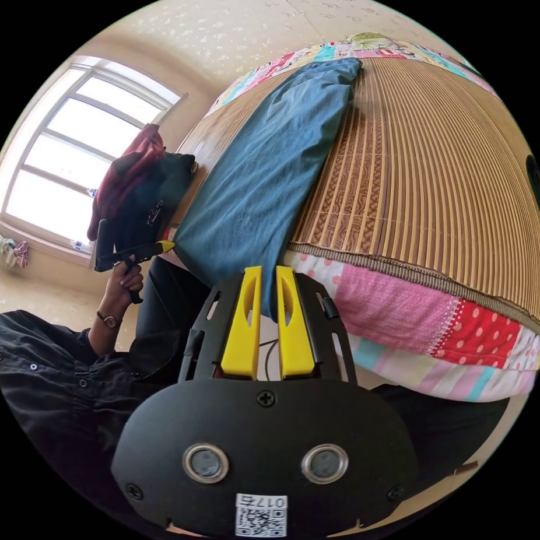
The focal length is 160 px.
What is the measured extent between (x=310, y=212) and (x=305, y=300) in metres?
0.13

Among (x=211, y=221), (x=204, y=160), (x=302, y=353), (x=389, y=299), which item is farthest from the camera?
(x=204, y=160)

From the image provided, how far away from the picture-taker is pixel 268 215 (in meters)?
0.21

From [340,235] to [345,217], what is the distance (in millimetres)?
22

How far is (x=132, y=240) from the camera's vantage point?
401 millimetres

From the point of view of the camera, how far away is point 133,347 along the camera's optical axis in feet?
0.93

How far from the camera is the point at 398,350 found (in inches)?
4.92

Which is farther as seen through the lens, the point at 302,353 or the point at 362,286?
the point at 362,286

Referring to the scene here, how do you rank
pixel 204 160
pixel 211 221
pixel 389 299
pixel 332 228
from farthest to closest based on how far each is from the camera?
1. pixel 204 160
2. pixel 211 221
3. pixel 332 228
4. pixel 389 299

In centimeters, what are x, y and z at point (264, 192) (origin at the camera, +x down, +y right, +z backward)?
(-11.2, -0.8, -22.1)

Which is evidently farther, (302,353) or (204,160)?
(204,160)

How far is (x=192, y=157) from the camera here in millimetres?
416

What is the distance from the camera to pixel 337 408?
39 mm

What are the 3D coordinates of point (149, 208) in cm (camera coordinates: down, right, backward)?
(-18.1, -34.9, -38.0)

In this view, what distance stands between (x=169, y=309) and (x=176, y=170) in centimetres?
39.0

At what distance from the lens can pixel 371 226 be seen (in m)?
0.14

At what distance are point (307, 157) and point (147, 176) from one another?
401 millimetres

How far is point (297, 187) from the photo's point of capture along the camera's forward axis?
0.623ft

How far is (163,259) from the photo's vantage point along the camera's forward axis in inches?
17.49

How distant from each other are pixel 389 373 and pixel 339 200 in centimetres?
20.4

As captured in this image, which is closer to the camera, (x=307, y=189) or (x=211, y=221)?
(x=307, y=189)

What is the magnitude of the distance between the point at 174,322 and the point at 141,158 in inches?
16.74

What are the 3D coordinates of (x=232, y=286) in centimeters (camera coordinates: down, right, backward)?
(1.0, -2.2, -9.7)
